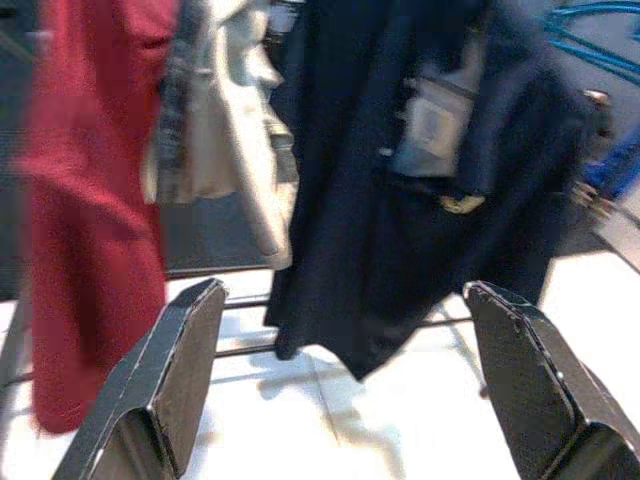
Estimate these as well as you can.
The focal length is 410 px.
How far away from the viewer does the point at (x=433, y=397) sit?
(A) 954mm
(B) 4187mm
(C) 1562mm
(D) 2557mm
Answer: A
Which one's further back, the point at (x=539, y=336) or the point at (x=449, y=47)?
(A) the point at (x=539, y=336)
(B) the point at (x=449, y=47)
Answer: B
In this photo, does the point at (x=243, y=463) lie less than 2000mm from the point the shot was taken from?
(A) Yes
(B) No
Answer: A
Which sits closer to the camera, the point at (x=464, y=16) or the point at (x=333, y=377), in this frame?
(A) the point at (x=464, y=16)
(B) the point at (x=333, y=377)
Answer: A
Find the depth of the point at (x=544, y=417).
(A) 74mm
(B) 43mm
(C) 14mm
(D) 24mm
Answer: A
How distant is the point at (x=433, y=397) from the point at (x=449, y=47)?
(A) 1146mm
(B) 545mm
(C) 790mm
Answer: C
